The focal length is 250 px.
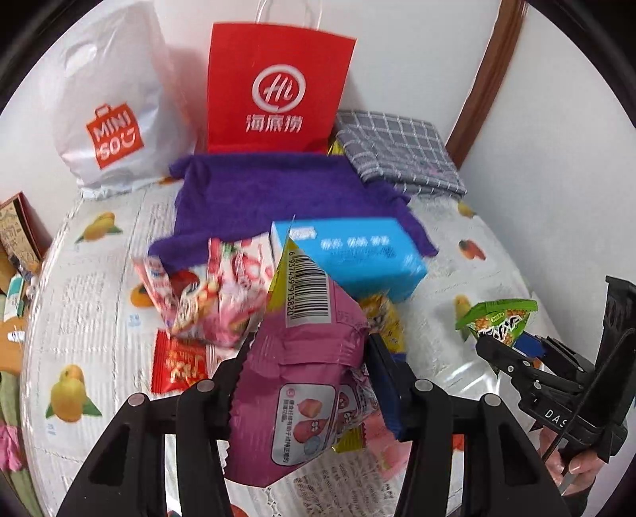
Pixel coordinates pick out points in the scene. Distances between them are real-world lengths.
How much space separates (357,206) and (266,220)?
15.4 centimetres

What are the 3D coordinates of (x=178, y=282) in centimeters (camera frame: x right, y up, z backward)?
(-14.8, -0.7, -23.9)

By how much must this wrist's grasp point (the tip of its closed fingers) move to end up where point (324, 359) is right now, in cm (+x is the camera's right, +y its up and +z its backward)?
(0.4, 0.5, 4.6)

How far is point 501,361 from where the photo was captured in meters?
0.14

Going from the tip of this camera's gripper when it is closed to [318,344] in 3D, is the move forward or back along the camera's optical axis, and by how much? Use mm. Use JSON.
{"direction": "back", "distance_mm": 43}

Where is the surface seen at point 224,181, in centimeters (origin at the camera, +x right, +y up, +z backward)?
(-14.3, 15.3, -35.7)

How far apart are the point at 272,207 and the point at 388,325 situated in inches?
8.99

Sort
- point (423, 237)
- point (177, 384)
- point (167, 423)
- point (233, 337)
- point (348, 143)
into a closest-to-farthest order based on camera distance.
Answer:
point (167, 423), point (177, 384), point (233, 337), point (423, 237), point (348, 143)

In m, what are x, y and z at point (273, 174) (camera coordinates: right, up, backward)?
(-0.069, 0.175, -0.392)

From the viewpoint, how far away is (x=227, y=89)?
0.905ft

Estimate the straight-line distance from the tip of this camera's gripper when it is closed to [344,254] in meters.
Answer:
0.12

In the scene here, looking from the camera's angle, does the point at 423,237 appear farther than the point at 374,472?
Yes

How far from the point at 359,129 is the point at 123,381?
0.58 meters

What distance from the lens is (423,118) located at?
20.68 inches

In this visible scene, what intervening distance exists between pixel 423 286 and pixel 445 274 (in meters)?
0.06

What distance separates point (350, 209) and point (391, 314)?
211mm

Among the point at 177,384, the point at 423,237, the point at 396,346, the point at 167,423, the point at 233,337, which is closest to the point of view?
the point at 167,423

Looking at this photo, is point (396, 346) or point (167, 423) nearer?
point (167, 423)

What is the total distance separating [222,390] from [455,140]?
83.8 centimetres

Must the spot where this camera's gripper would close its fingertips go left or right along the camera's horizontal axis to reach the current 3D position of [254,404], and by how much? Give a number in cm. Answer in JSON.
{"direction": "left", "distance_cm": 1.9}

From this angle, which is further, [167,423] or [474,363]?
[474,363]

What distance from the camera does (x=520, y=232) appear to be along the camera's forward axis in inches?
19.27

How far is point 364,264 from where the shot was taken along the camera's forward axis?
227 millimetres

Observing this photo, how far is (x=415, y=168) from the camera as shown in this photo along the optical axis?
0.44 meters

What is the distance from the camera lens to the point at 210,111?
297 millimetres

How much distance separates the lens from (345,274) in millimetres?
216

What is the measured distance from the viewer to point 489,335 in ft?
0.50
